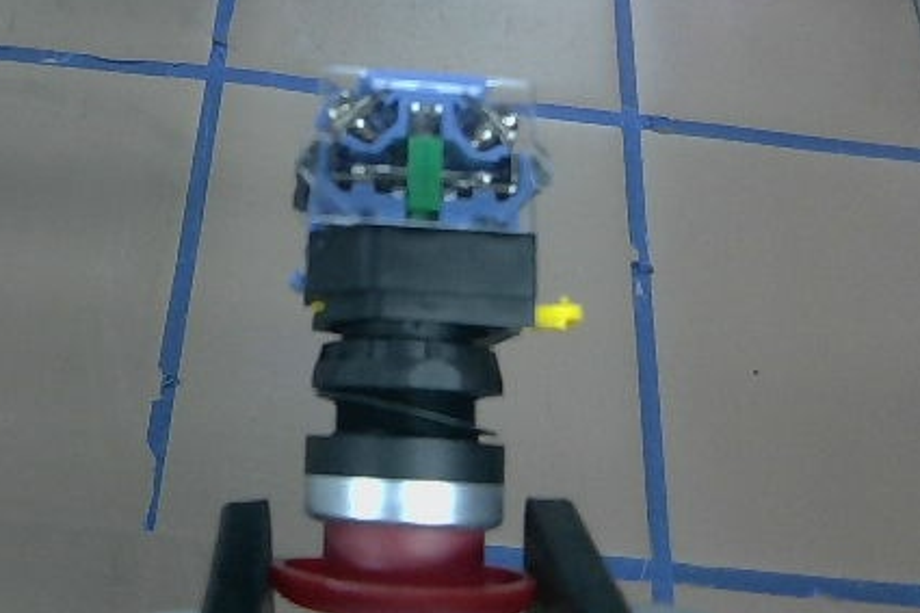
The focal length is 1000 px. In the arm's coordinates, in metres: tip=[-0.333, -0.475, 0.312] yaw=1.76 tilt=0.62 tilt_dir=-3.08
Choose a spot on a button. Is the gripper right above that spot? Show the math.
Button: pixel (416, 306)
Where the gripper would land: (395, 561)
Error right in the image ~ -0.002 m
Error up in the image ~ 0.026 m
Image right, in the arm's axes = (cos(yaw), sin(yaw)) = (cos(1.76), sin(1.76)) = (-0.188, 0.982)
Image up, in the arm's axes = (-sin(yaw), cos(yaw)) = (-0.982, -0.188)
Move = error right * image right + error up * image up = -0.002 * (-0.188, 0.982) + 0.026 * (-0.982, -0.188) = (-0.025, -0.007) m
New position = tip + move = (-0.333, -0.475) + (-0.025, -0.007) = (-0.358, -0.482) m
Distance to move = sqrt((-0.025)**2 + (-0.007)**2) = 0.026 m
Lined up (within 0.02 m)? 0.026 >= 0.02, so no
